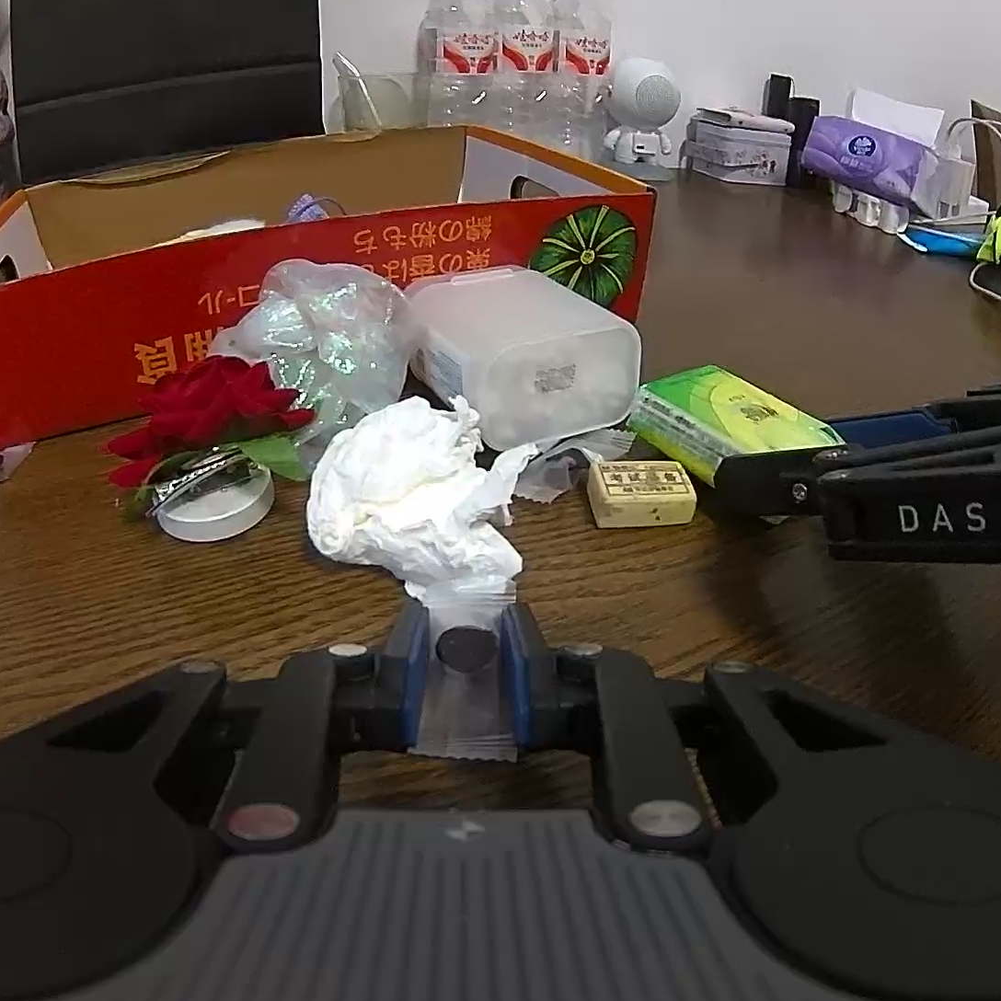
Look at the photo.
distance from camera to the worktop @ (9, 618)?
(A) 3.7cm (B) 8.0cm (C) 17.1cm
C
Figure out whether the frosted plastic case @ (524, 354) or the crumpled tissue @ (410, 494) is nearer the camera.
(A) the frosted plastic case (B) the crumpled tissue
B
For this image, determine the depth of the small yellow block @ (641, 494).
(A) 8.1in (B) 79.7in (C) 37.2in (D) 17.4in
A
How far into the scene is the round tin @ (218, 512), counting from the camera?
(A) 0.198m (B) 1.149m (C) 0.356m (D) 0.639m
A
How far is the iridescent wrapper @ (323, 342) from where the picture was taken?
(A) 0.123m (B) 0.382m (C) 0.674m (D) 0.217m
D
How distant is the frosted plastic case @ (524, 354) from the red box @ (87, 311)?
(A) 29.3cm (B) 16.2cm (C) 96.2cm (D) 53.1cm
B
